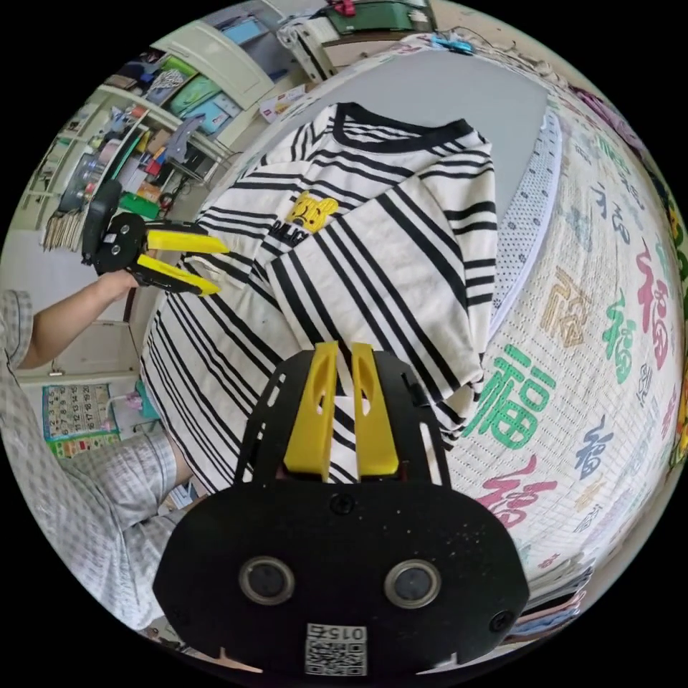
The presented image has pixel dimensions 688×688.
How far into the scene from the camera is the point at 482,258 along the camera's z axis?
0.17 metres

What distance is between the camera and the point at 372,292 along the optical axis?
20.8 cm

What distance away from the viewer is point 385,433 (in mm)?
69

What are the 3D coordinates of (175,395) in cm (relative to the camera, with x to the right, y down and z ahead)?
(-34.6, 9.2, 31.8)

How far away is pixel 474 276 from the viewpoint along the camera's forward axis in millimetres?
173

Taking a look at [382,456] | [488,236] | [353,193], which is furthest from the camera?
[353,193]

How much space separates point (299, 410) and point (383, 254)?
0.19 meters

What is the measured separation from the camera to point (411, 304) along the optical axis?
198 mm

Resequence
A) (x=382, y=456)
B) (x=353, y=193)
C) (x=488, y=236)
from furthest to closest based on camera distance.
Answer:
1. (x=353, y=193)
2. (x=488, y=236)
3. (x=382, y=456)

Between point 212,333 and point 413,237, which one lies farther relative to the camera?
point 212,333

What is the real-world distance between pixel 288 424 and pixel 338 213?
25.0 cm

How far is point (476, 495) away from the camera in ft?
0.60

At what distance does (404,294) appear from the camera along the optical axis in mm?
201

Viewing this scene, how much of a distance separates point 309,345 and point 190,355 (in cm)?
24.8

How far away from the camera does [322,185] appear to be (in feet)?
0.73

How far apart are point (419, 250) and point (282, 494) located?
0.23 meters

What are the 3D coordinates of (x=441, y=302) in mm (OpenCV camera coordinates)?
(98, -50, 190)

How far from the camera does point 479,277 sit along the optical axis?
0.17 m

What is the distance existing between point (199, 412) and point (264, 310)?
0.731 ft

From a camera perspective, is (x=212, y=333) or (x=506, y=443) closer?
(x=506, y=443)

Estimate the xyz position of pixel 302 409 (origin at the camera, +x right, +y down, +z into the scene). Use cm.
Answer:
(-1.7, 2.3, 7.7)

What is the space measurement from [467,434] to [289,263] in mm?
293

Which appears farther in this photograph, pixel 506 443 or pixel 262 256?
pixel 262 256
